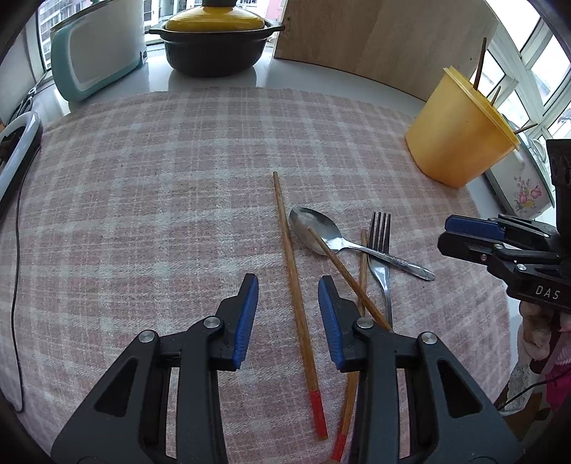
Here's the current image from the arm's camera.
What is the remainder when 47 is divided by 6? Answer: The remainder is 5.
Which of these is closer to the viewer: the surface at (456, 292) or the surface at (313, 93)? Answer: the surface at (456, 292)
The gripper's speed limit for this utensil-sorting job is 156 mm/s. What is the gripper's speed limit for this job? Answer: 156 mm/s
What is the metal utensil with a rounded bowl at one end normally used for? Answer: Scooping or stirring food
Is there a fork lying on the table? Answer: Yes, there is.
The red-tipped chopstick located at (296, 296) vs the surface at (176, 320): is the first one farther from the camera? Answer: yes
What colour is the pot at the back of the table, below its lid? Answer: The pot is black.
Is the checked cloth located at (142, 196) or is the surface at (286, 122) the farther one from the camera? Answer: the surface at (286, 122)
